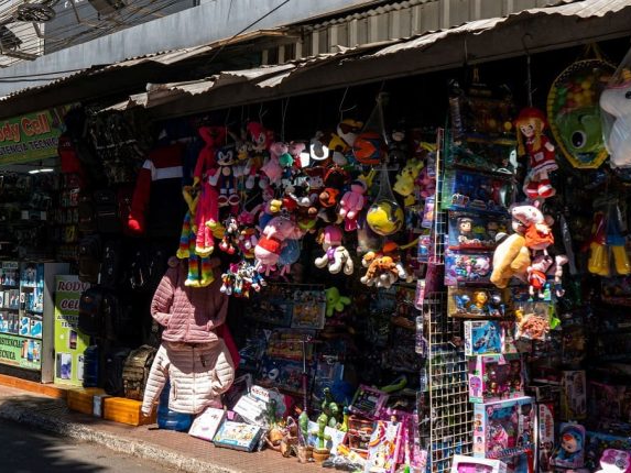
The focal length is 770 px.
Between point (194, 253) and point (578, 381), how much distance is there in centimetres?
360

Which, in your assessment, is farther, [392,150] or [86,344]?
[86,344]

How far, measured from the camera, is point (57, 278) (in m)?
9.73

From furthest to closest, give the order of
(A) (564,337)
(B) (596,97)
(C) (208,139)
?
(C) (208,139) > (A) (564,337) > (B) (596,97)

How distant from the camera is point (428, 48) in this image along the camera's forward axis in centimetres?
513

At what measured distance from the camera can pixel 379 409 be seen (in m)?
6.48

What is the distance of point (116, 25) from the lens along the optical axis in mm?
11415

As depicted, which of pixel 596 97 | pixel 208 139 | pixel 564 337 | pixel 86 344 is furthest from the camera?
pixel 86 344

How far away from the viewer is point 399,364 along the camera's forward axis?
680cm

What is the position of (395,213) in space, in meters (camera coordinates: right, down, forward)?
(0.60, -0.17, 5.76)

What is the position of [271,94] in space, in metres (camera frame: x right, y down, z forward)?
(-0.37, -1.20, 6.43)

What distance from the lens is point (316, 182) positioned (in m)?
6.28

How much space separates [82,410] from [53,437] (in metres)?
0.60

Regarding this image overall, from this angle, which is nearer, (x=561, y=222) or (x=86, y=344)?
(x=561, y=222)

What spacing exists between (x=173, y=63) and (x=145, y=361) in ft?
10.4

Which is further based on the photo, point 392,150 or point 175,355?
point 175,355

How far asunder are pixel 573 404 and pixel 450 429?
1.09 m

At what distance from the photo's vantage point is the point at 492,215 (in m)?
5.35

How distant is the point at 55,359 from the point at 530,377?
6.37 meters

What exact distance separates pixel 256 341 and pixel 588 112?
4.08m

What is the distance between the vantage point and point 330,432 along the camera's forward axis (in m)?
6.59

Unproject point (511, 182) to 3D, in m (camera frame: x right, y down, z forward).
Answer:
(1.36, -0.38, 5.40)

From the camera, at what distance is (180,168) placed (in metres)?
7.75
